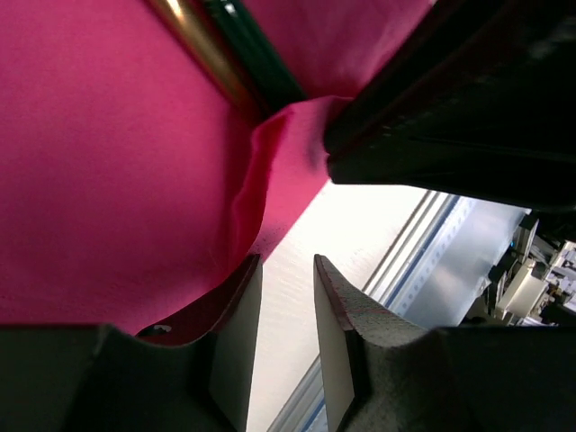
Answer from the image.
viewer distance to the surface at [198, 284] = 14.9 centimeters.
real distance the surface at [346, 217] to the surface at [377, 59] = 8.7 centimeters.
sensor-to-surface at [346, 217] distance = 20.9 centimeters.
the surface at [102, 196] depth value = 10.6 centimeters.
camera-nearest of the surface at [377, 59] and the surface at [389, 235] = The surface at [377, 59].
distance camera to the surface at [423, 177] = 12.9 centimeters.
depth to the surface at [344, 357] = 6.6 centimeters.
Euclidean the surface at [389, 235]–the surface at [423, 177] = 14.3 centimeters.
